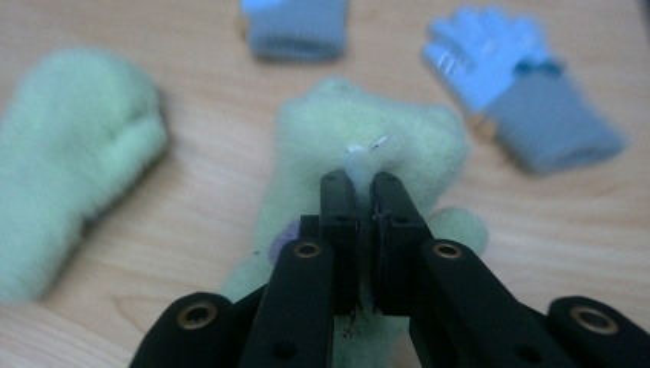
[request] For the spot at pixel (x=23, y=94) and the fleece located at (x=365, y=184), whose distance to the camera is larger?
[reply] the spot at pixel (x=23, y=94)
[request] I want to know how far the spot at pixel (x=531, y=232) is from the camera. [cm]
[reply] about 15.4 cm
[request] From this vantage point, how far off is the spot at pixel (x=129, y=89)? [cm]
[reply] about 15.5 cm
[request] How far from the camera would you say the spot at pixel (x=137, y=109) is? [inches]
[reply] about 6.1 in
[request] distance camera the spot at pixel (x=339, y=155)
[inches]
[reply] about 3.6 in
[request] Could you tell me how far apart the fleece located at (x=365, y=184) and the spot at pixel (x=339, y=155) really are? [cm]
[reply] about 1.1 cm
